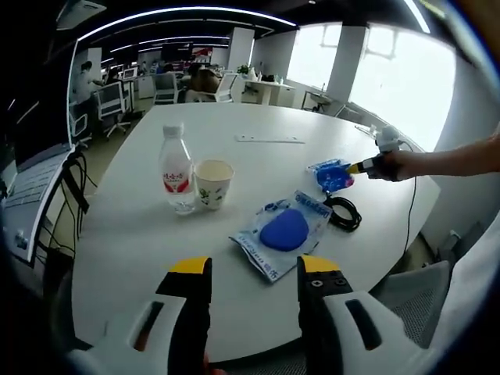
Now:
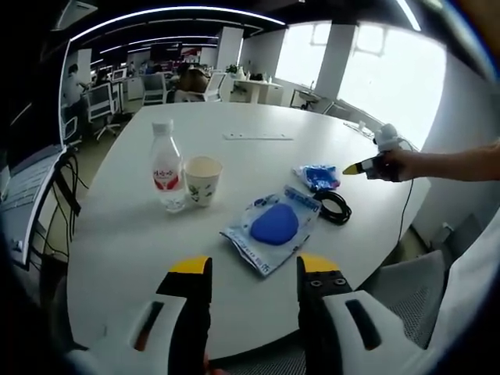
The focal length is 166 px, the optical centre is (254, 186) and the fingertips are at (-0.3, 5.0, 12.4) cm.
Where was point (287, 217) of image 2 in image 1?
[298, 223]
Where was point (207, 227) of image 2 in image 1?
[217, 231]
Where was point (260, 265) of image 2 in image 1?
[268, 271]
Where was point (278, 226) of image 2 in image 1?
[288, 232]
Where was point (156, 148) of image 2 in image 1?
[166, 150]
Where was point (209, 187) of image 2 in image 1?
[220, 190]
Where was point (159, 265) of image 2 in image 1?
[165, 266]
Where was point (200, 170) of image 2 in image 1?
[211, 174]
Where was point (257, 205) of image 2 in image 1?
[268, 209]
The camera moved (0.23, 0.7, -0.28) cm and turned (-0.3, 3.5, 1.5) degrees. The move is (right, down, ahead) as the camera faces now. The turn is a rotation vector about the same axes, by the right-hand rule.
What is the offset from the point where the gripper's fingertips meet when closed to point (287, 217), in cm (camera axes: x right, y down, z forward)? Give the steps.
Match in image 1: (298, 223)
Lens distortion: small
Without the rotation = (298, 223) rotated by (0.3, -3.5, -1.5) degrees = (288, 221)
Parallax in y = 221 - 217 = 4 px, too small to triangulate
Depth by eye: about 32.4 cm
Right of the camera: about 6.6 cm
Down from the camera: about 6.3 cm
From the fingertips = (right, down, depth) - fingertips = (6.6, 6.3, 32.4) - (-0.3, 5.0, 12.4) = (6.9, 1.3, 20.0) cm
Between the fingers? no
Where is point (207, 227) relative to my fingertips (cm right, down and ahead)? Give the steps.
Match in image 1: (217, 231)
Lens distortion: small
Without the rotation = (217, 231) rotated by (0.3, -3.5, -1.5) degrees = (207, 232)
Parallax in y = 232 - 227 = 5 px, too small to triangulate
Depth by eye: about 28.7 cm
Right of the camera: about -8.7 cm
Down from the camera: about 7.5 cm
From the fingertips = (right, down, depth) - fingertips = (-8.7, 7.5, 28.7) - (-0.3, 5.0, 12.4) = (-8.4, 2.5, 16.3) cm
Between the fingers? no
